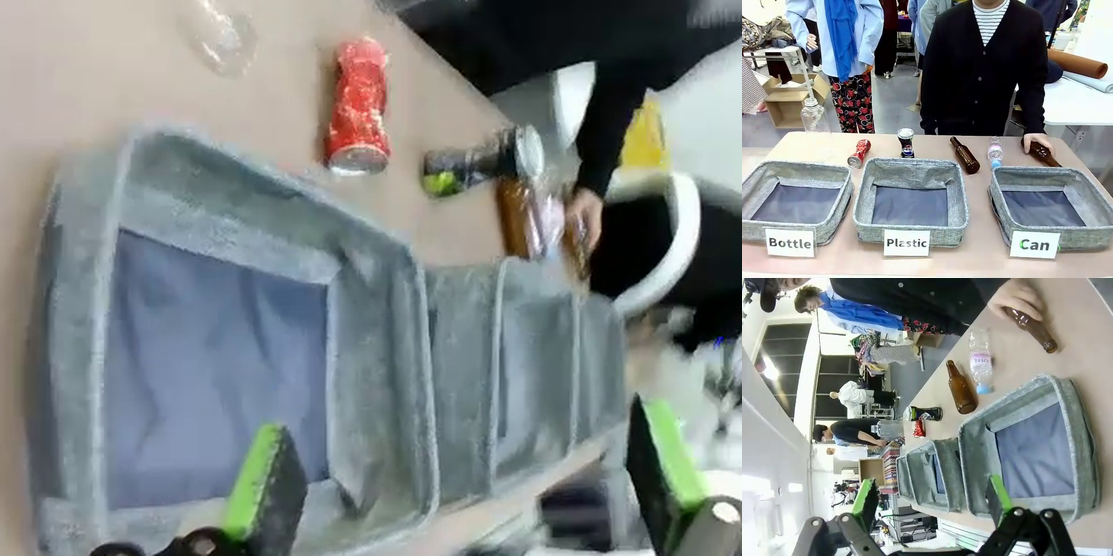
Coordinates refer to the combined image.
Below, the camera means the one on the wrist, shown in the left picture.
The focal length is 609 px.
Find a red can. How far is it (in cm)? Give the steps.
Position in the image: (357, 106)
Edges: (333, 105), (386, 105)
Size in pixels = 386 − 333 = 53 px
Physical size ≈ 4.7 cm
Distance = focal length × physical size ÷ size in pixels = 609 × 4.7 ÷ 53 = 54.0 cm
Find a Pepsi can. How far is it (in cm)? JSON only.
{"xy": [483, 162], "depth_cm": 63.4}
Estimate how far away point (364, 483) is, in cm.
45.1
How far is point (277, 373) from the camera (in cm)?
41.5
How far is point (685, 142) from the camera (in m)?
3.036
